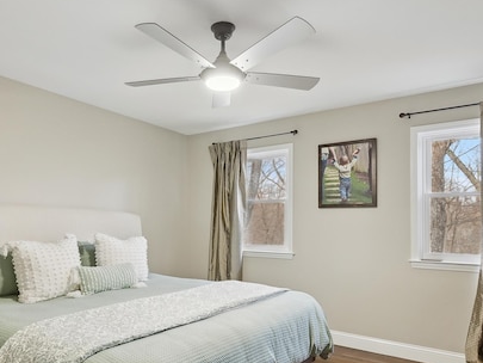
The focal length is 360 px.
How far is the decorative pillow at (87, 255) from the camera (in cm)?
323.8
